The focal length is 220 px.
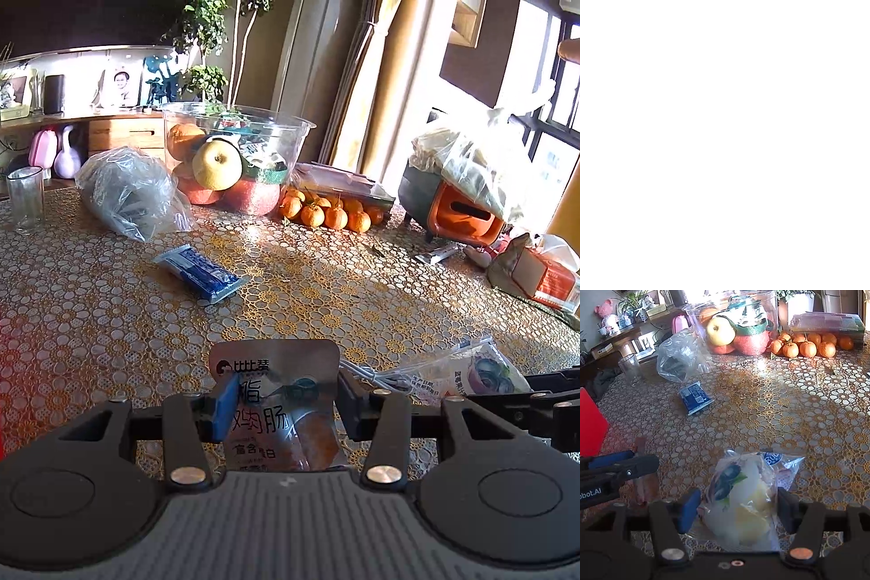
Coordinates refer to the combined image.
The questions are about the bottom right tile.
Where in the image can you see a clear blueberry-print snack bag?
[743,504]

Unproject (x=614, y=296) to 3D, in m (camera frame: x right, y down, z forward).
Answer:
(-1.090, -1.340, 1.607)

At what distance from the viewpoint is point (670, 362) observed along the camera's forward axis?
0.454 m

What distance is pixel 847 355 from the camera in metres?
0.391

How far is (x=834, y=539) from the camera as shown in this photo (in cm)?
16.8

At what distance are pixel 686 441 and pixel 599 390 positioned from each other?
446 millimetres

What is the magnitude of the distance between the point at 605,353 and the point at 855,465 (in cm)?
220.5

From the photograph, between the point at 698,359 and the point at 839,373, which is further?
the point at 698,359

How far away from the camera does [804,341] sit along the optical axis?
41.4 centimetres

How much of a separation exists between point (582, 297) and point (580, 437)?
7.454 ft

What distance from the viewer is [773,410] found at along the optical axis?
12.87 inches

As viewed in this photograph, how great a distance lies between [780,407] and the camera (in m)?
0.327

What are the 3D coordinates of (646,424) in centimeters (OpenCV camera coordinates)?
(-15.0, -2.0, 39.9)

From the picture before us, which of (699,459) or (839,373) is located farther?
(839,373)

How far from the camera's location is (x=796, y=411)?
312mm

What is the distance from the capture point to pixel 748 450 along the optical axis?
284 mm

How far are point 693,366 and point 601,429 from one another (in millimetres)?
241

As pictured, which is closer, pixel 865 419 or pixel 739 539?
pixel 739 539
